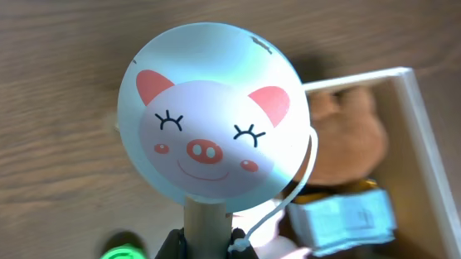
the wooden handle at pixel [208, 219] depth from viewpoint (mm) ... 79
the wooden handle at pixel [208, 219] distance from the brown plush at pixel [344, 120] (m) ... 0.206
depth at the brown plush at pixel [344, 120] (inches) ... 9.3
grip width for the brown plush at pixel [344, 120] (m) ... 0.064
